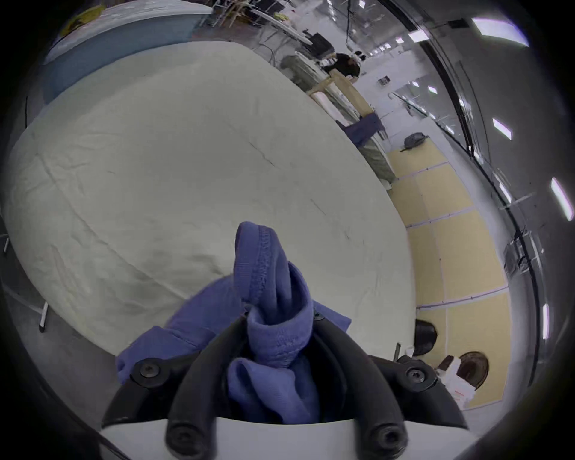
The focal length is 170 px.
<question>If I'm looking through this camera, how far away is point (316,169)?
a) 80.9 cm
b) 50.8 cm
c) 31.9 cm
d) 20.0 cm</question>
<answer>b</answer>
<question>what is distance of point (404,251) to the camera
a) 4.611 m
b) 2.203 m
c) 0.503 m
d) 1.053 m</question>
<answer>d</answer>
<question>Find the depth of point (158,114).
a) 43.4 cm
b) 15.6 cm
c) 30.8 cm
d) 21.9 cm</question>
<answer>d</answer>
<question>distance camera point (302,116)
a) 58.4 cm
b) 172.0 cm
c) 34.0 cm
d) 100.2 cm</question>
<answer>a</answer>
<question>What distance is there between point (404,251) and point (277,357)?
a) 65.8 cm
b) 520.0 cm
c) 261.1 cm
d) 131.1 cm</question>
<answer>d</answer>
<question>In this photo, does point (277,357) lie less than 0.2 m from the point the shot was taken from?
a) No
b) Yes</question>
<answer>b</answer>
